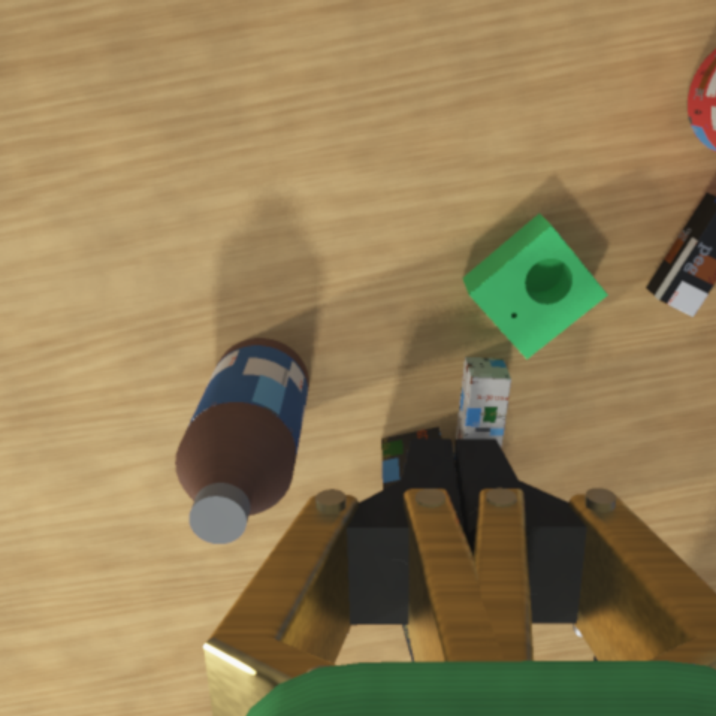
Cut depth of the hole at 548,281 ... 0.03 meters
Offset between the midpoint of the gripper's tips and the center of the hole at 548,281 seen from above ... 0.12 meters
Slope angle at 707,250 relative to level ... 0°
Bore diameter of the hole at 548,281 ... 0.03 meters
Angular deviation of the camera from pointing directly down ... 23°
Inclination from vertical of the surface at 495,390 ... 90°
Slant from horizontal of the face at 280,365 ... 90°
